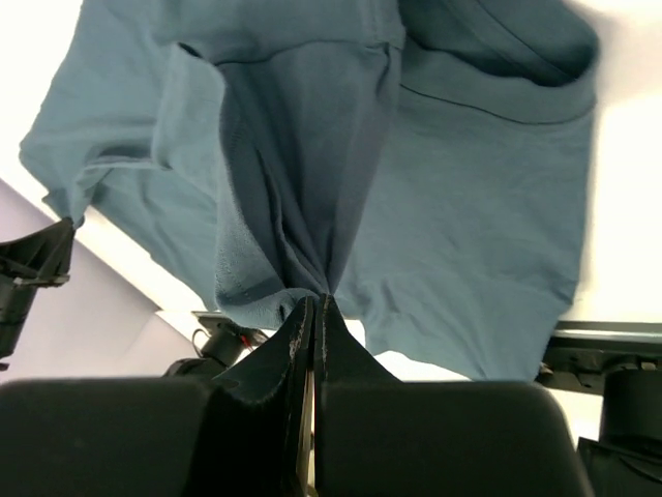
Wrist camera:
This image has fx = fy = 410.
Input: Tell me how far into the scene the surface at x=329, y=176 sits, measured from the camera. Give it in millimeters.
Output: 201 millimeters
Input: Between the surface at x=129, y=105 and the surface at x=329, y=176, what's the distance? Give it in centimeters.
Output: 25.3 centimeters
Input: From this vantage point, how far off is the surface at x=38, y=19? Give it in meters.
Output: 0.332 meters
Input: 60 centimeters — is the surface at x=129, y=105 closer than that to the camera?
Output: Yes
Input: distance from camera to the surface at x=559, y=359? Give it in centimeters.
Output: 35.6 centimeters
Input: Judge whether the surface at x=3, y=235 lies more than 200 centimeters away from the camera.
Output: No
